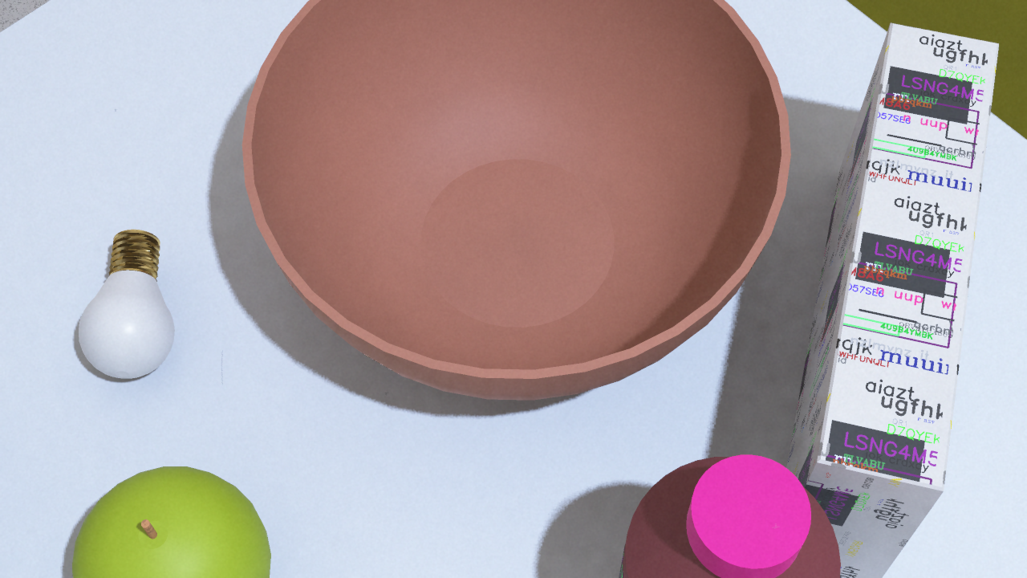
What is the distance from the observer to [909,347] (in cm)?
42.7

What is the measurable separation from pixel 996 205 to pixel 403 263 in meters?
0.222

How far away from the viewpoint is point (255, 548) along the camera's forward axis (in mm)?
454

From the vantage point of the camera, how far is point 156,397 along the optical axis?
20.53 inches

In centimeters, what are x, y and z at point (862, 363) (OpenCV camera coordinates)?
(10.0, 2.1, 42.5)

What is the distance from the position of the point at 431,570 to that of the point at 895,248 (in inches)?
7.20

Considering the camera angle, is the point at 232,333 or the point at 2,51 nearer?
the point at 232,333

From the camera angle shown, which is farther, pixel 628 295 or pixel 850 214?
pixel 628 295

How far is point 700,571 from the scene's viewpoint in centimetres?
38.2

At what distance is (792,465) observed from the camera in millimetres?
486

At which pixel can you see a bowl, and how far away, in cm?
(516, 181), 55.8 cm

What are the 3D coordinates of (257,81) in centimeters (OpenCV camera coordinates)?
(-8.5, -6.9, 49.2)

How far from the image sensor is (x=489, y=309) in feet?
1.746

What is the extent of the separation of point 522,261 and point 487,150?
0.049 metres

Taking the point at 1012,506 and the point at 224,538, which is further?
the point at 1012,506

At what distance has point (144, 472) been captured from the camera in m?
0.464

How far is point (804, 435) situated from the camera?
46.6cm

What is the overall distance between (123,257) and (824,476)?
10.03 inches
